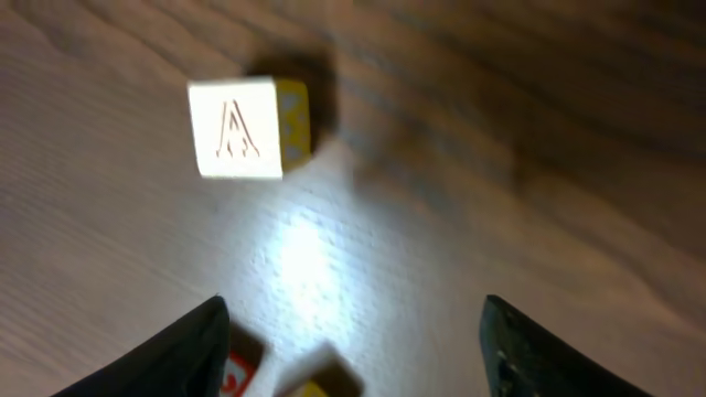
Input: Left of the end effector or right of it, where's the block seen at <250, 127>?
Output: Left
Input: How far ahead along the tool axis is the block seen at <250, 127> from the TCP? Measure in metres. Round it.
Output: 0.04 metres
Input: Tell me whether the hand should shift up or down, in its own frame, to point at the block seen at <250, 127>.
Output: Up
